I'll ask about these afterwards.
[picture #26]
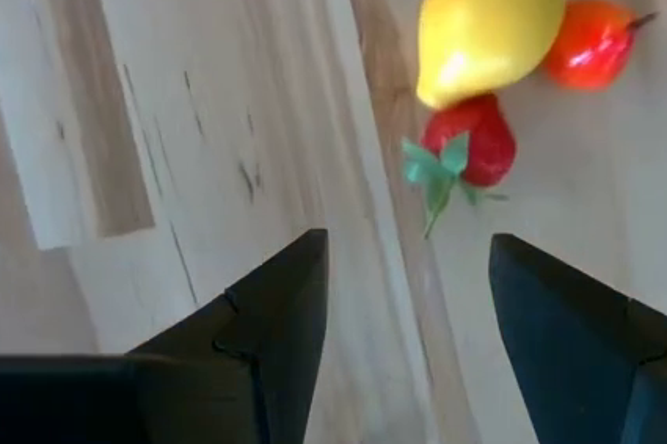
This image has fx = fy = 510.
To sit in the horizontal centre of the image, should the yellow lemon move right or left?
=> Left.
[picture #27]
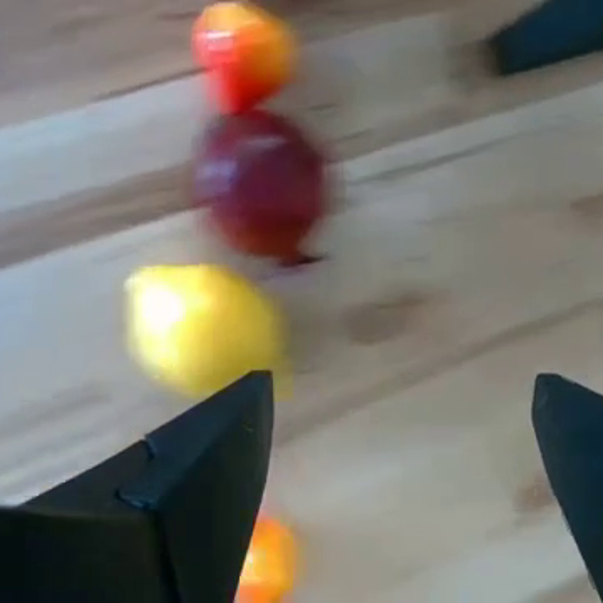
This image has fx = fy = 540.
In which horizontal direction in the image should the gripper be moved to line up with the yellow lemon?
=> Left.
